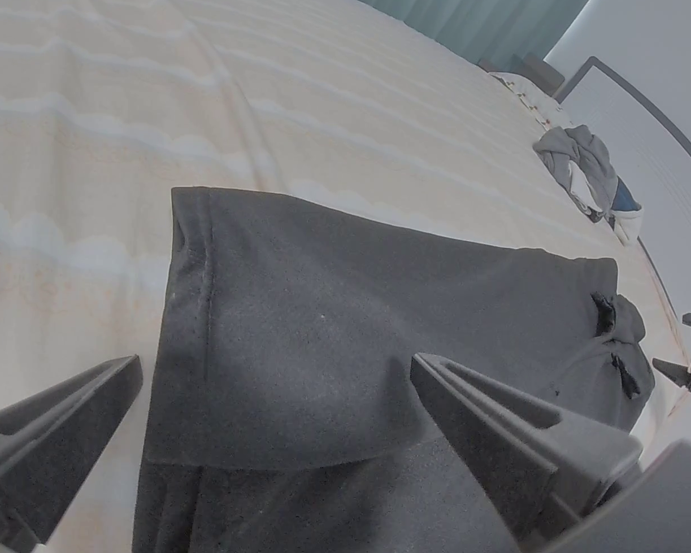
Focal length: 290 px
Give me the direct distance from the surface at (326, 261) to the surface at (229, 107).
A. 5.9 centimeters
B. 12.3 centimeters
B
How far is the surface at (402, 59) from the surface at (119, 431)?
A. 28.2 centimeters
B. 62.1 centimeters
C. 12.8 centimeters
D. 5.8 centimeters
B
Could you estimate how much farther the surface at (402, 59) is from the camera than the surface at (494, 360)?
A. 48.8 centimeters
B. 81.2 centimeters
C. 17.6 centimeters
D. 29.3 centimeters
D
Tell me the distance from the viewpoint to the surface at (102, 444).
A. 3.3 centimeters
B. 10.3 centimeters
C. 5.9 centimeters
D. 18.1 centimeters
C
